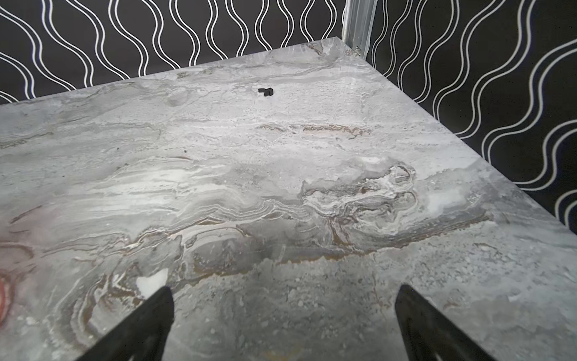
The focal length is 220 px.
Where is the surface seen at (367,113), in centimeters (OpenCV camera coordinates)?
(9.0, -7.2, 25.5)

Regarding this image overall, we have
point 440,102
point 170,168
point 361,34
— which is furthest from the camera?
point 361,34

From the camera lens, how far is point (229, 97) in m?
0.288

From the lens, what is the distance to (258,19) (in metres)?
0.366

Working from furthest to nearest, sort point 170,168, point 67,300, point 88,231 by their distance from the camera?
point 170,168 → point 88,231 → point 67,300

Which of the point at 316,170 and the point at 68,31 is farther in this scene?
the point at 68,31

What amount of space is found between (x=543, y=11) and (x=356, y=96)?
0.527ft

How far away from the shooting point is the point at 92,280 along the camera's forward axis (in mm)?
156

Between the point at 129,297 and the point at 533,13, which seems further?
the point at 533,13

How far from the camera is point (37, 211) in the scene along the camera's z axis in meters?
0.192

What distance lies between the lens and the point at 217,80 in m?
0.317

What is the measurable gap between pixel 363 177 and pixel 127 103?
0.307 m

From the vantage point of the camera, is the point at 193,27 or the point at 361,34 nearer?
the point at 193,27

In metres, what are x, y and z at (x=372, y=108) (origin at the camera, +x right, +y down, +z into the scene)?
(0.098, -0.079, 0.260)

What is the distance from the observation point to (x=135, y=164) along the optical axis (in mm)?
221

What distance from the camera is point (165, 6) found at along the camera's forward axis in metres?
0.318

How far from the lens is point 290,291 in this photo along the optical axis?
0.147m

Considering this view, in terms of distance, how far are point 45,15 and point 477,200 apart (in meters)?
0.535

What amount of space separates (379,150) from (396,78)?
8.55 inches

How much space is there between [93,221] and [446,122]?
40.4 centimetres

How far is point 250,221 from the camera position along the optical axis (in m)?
0.178

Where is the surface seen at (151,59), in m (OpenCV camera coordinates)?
(-0.222, -0.184, 0.354)

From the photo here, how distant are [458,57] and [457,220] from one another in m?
0.197
